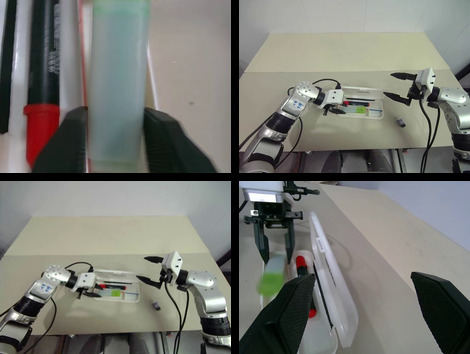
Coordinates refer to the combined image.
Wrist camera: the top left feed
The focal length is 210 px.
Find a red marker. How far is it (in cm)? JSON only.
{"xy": [42, 61], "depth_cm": 11.4}
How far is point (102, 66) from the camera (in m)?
0.092
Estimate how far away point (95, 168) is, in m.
0.103
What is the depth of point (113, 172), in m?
0.095
